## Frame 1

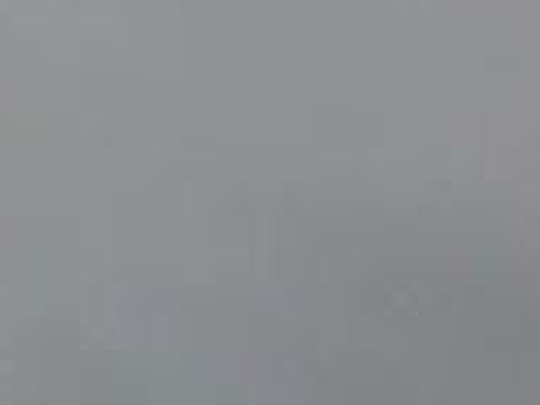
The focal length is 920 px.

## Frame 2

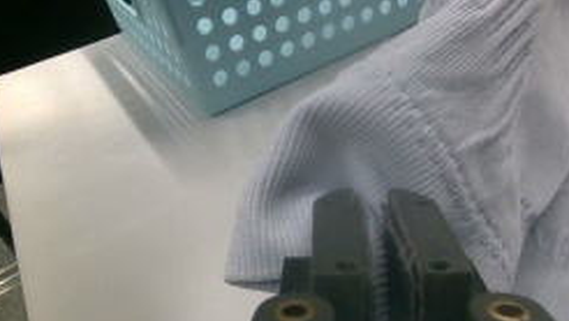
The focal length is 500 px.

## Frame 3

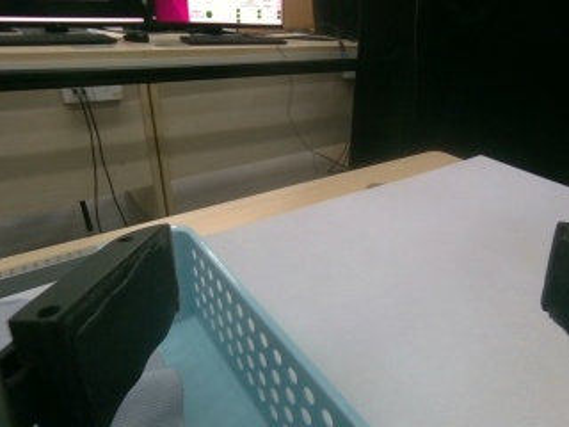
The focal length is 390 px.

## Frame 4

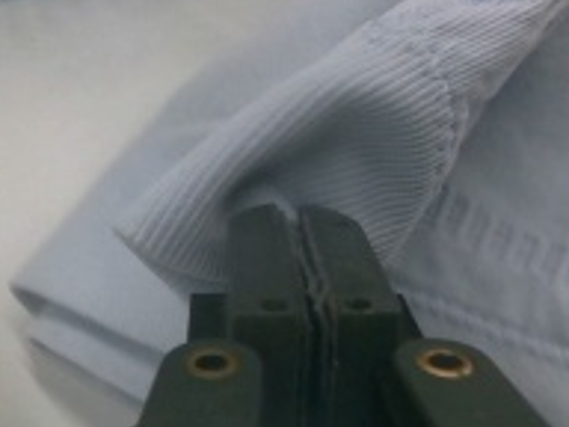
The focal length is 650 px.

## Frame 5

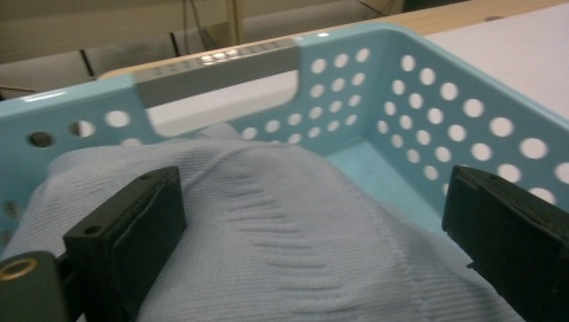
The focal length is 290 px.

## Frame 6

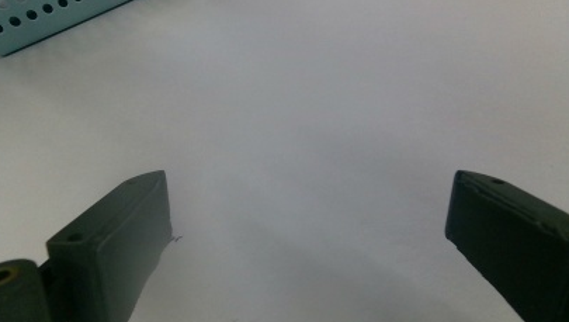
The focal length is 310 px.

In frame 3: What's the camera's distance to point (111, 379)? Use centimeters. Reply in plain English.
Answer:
The range from the camera to point (111, 379) is 6.8 cm.
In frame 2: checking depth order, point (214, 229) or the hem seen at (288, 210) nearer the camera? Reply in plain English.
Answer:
Of point (214, 229) and the hem seen at (288, 210), the shallower in depth is the hem seen at (288, 210).
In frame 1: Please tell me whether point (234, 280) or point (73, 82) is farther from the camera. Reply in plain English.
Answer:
Ranking point (234, 280) and point (73, 82) by depth, the farther comes out as point (73, 82).
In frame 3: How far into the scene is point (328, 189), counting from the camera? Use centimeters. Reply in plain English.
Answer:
The z-distance from the camera to point (328, 189) is 61.6 cm.
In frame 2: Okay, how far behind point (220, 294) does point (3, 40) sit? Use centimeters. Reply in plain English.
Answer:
The extra depth of point (3, 40) over point (220, 294) is 103.4 cm.
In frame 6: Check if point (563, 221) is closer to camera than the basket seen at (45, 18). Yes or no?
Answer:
yes
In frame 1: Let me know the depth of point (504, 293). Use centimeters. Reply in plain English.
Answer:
The distance from the camera to point (504, 293) is 17.6 cm.
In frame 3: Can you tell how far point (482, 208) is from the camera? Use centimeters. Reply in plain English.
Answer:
The range from the camera to point (482, 208) is 52.4 cm.
